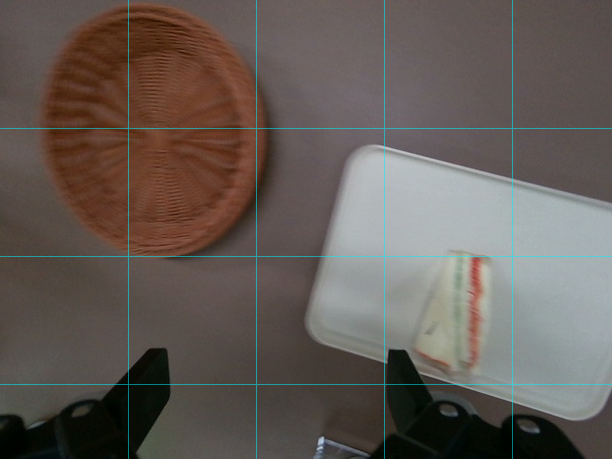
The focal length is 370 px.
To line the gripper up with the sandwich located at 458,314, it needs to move 201 millimetres to the right.
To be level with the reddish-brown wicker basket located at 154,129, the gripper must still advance 344 millimetres.
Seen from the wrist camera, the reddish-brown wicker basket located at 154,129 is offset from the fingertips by 186 millimetres to the left.
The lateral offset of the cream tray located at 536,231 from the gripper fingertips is 281 millimetres to the right.
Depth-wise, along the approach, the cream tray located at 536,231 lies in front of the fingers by 273 millimetres.
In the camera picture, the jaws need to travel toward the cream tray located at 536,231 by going up.
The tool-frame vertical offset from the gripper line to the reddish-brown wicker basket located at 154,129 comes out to 134 millimetres up.
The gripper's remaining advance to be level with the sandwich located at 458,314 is 285 millimetres.
